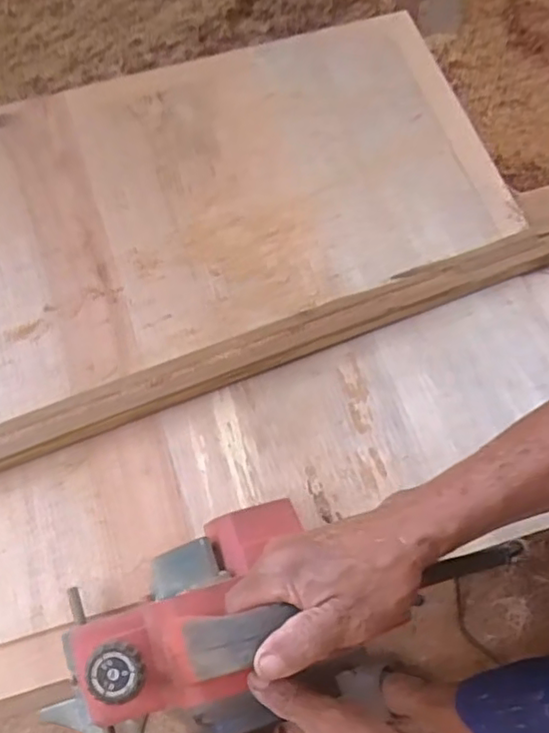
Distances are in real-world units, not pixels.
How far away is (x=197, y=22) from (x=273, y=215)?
1.543ft

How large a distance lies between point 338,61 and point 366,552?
59.3 centimetres

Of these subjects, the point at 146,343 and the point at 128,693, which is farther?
the point at 146,343

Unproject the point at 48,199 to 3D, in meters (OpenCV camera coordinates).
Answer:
(-0.236, -0.166, 0.669)

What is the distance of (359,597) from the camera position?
0.359m

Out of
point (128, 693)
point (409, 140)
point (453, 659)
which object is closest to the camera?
point (128, 693)

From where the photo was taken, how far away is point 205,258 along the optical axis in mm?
655

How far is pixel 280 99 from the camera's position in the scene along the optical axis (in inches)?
29.63

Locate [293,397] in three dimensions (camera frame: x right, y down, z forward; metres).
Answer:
(0.015, 0.033, 0.592)

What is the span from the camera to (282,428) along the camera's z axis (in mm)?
578

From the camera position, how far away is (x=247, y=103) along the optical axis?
748 millimetres

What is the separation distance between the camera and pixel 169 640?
0.417 meters

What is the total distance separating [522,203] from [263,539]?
19.13 inches

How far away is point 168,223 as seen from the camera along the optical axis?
26.40 inches

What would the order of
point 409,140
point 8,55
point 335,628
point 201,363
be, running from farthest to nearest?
point 8,55, point 409,140, point 201,363, point 335,628

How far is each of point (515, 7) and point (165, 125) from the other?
0.784 m

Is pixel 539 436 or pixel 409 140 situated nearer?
pixel 539 436

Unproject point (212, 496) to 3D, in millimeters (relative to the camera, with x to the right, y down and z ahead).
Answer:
(-56, 117, 544)

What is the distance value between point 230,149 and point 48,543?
455 mm

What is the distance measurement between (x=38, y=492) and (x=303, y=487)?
234 millimetres

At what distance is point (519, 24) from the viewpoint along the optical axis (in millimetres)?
1229

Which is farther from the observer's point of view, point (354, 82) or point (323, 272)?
point (354, 82)

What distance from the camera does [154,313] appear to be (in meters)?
0.623
